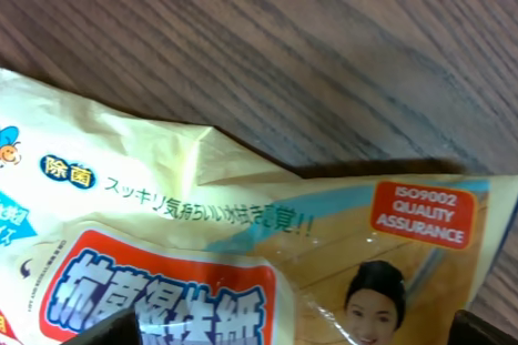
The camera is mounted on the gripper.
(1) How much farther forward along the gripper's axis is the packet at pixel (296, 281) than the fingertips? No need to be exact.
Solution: About 0.02 m.
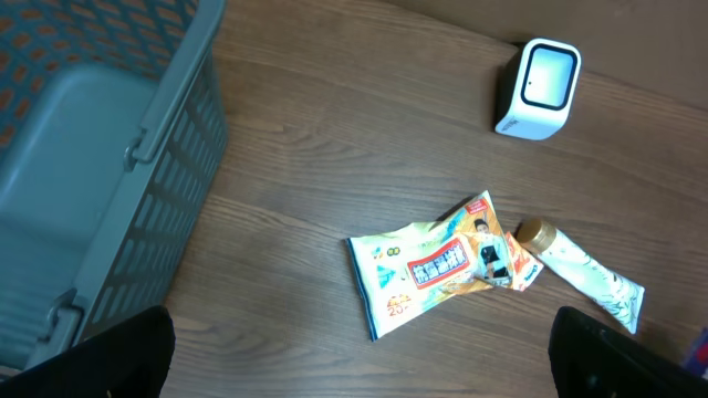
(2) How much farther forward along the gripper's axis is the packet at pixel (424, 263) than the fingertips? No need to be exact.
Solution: About 0.32 m.
